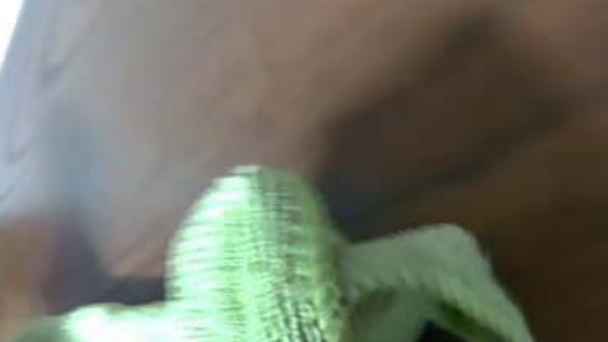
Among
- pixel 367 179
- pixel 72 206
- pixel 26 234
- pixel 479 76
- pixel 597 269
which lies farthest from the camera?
pixel 26 234

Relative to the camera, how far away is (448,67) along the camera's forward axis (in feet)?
0.383

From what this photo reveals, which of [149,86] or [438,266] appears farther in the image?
[149,86]

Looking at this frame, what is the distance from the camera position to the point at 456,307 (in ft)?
0.325

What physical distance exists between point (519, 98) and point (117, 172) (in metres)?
0.205

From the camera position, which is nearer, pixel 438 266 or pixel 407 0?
pixel 438 266

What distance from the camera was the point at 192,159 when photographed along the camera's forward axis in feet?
0.660

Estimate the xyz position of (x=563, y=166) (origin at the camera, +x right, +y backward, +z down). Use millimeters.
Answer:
(47, -96, -1)

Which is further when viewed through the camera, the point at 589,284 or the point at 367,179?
the point at 367,179

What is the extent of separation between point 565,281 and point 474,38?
52 millimetres

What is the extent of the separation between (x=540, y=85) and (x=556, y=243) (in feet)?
0.098

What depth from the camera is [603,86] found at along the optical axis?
9.2 centimetres

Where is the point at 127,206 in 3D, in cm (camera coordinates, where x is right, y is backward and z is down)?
(-8.4, -24.7, 1.7)

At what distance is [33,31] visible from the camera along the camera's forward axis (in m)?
0.407

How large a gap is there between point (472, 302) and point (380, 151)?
0.150 ft

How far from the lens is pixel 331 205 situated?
5.55 inches

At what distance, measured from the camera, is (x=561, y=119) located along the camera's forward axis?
0.097 meters

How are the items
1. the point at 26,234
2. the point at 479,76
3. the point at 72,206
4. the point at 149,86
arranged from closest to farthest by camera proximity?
the point at 479,76
the point at 149,86
the point at 72,206
the point at 26,234

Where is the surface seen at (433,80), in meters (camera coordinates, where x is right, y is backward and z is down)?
(0.029, -0.120, -0.020)

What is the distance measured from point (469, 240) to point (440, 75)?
0.037 meters

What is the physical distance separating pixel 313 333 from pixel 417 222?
0.046 metres

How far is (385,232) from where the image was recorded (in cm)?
12.6

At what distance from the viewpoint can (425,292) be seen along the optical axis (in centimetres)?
10.1
